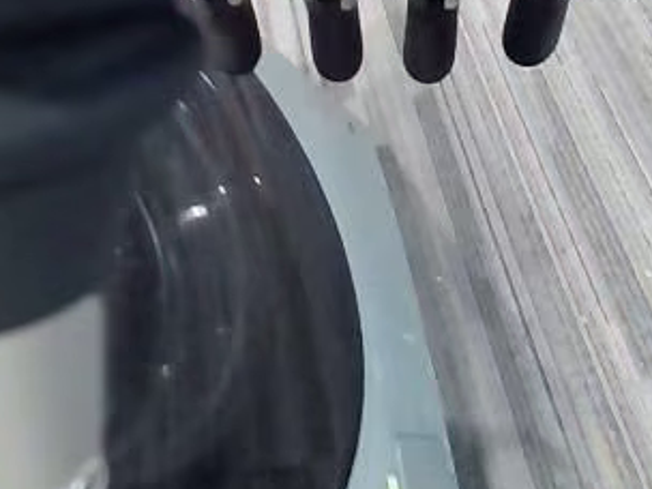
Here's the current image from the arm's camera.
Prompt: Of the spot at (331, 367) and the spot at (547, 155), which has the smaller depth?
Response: The spot at (331, 367).

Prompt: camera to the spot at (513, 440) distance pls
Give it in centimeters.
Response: Roughly 55.0 cm.

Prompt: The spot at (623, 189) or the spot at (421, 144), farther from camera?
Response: The spot at (421, 144).

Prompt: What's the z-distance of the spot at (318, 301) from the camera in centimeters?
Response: Roughly 49.2 cm.

